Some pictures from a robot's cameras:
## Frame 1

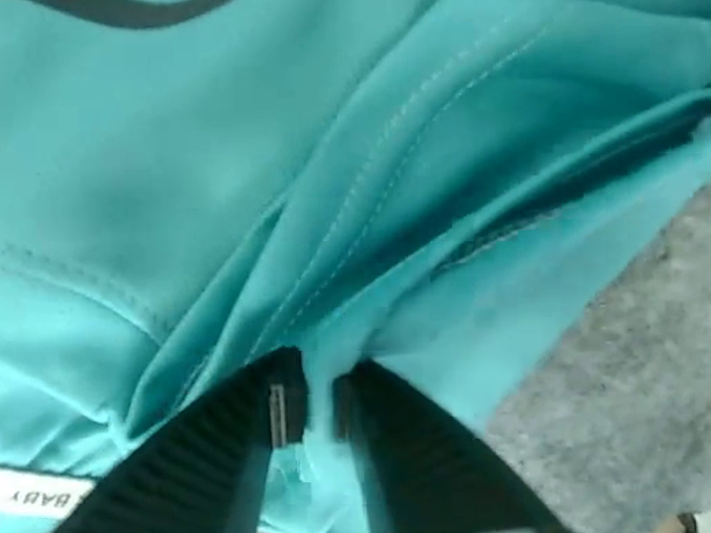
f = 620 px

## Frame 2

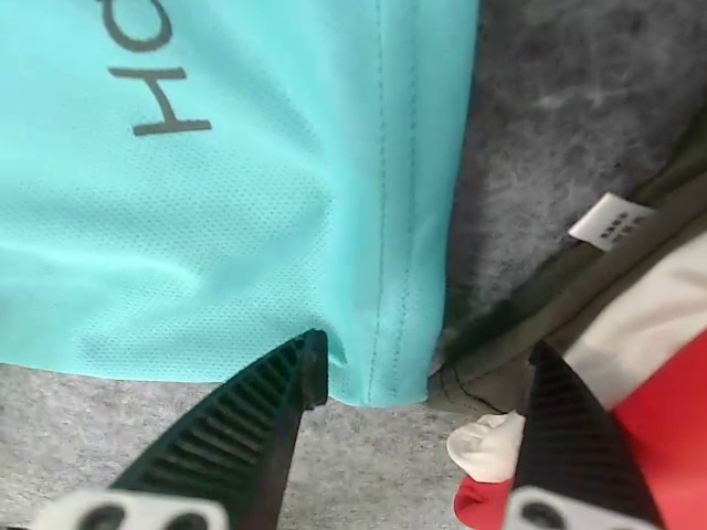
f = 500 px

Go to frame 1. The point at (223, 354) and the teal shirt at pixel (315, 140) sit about 1.9 in from each other.
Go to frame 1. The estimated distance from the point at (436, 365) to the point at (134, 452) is 2.7 in.
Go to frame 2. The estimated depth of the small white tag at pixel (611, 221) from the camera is 4.4 in.
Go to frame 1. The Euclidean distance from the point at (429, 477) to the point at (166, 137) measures 2.9 in.
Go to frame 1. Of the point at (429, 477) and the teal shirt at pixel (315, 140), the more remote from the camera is the teal shirt at pixel (315, 140).
